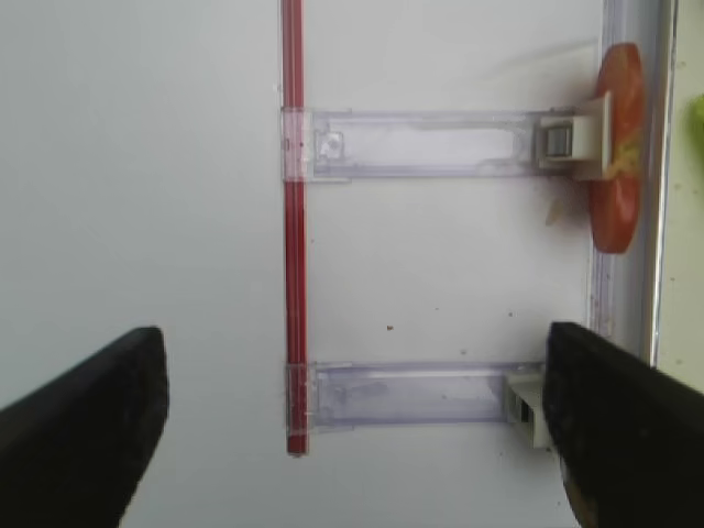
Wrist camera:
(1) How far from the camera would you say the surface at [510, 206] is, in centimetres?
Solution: 29.1
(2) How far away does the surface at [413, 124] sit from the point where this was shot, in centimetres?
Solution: 28.5
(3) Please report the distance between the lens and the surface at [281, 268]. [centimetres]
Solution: 29.3
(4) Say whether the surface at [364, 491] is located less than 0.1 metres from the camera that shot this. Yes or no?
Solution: no
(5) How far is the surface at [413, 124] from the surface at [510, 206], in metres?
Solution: 0.069
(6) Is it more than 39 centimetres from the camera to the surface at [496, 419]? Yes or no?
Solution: no
